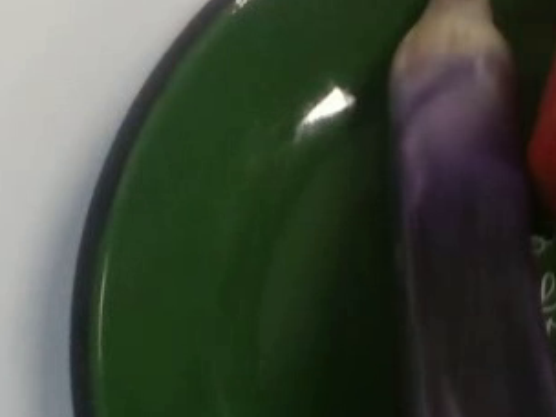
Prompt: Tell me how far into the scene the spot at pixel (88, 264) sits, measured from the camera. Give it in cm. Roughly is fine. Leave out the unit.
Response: 23

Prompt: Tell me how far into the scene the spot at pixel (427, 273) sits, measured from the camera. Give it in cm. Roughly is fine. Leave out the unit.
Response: 22

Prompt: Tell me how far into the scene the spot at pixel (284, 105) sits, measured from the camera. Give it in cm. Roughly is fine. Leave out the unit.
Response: 26

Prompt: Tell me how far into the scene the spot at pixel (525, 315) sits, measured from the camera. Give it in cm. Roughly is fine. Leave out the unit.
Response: 22

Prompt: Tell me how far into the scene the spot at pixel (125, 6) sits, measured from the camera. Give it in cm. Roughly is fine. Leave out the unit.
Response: 28

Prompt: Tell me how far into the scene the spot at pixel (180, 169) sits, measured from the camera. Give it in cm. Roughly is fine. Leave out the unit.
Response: 24

